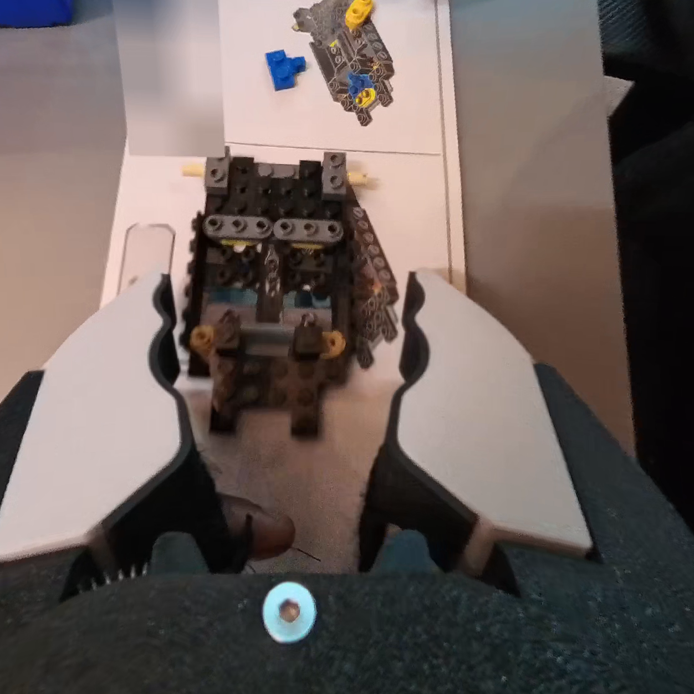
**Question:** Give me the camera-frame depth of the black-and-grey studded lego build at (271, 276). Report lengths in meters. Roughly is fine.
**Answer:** 0.14

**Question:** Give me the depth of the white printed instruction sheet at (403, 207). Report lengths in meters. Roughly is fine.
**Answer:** 0.17

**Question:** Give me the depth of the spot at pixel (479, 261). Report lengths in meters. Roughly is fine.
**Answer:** 0.17

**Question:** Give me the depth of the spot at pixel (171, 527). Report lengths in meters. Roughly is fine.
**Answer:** 0.07

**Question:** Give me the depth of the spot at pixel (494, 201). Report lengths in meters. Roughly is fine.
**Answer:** 0.18

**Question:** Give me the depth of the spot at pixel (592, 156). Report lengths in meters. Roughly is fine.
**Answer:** 0.19

